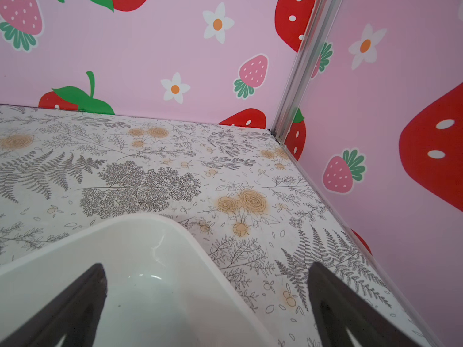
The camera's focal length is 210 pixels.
lateral/vertical alignment correction for the white tray at (174, 303)
Answer:
0.03 m to the left; 0.09 m down.
Robot, how far forward along the gripper's axis is the white tray at (174, 303) from your fingertips?
Answer:
0.04 m.
